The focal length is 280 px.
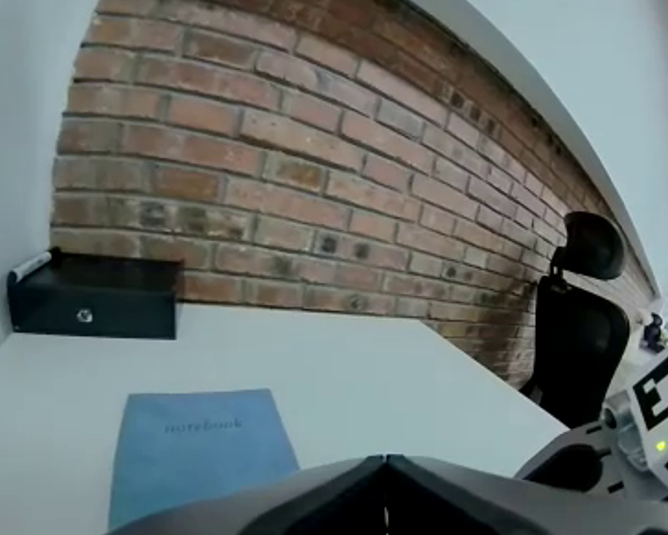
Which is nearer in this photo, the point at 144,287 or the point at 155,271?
the point at 144,287

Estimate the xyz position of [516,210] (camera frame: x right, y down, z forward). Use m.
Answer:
(0.564, -0.201, 0.774)

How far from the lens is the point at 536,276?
3.000ft

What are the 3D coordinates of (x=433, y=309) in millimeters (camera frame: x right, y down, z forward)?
(278, 114, 740)

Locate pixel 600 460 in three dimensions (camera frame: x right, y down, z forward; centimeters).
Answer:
(19.1, 13.3, 11.4)

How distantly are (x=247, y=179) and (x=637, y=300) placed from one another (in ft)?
11.691

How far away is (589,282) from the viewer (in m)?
1.186

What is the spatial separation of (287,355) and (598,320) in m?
0.751

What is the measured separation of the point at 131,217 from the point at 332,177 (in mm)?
362

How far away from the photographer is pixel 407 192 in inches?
24.27

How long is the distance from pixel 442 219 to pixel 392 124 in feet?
0.854

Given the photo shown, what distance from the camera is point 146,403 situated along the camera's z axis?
0.758 ft

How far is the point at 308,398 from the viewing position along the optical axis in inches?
12.26

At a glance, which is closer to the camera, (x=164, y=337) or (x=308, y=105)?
(x=164, y=337)

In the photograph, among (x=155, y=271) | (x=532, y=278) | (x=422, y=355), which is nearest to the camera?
(x=155, y=271)

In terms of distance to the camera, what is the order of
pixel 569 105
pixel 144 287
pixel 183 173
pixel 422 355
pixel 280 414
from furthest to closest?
1. pixel 569 105
2. pixel 422 355
3. pixel 183 173
4. pixel 144 287
5. pixel 280 414

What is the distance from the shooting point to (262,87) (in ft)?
1.510

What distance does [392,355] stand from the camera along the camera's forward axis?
473mm

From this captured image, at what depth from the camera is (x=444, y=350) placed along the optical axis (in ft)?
1.796

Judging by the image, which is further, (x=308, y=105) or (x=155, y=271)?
(x=308, y=105)

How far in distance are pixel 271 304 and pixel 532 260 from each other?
3.006ft

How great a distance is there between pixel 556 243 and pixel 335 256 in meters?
0.947

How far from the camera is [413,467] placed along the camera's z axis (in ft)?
0.255
